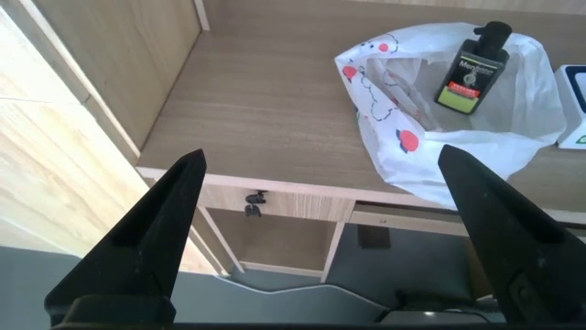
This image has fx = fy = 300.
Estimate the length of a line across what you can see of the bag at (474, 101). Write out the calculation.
Actual size ≈ 29.4 cm
Endpoints: (364, 140), (552, 74)
Apparent size = √((552 − 364)² + (140 − 74)²) = 199 px
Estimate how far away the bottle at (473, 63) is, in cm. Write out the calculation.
Actual size ≈ 6.3 cm
Endpoints: (456, 55), (497, 76)
Apparent size = √((497 − 456)² + (76 − 55)²) = 46 px
Distance from the camera = focal length × actual size ÷ apparent size = 300 × 6.3 ÷ 46 = 41.1 cm
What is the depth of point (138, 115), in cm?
43.2
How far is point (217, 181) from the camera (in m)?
0.431
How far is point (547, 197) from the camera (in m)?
0.409
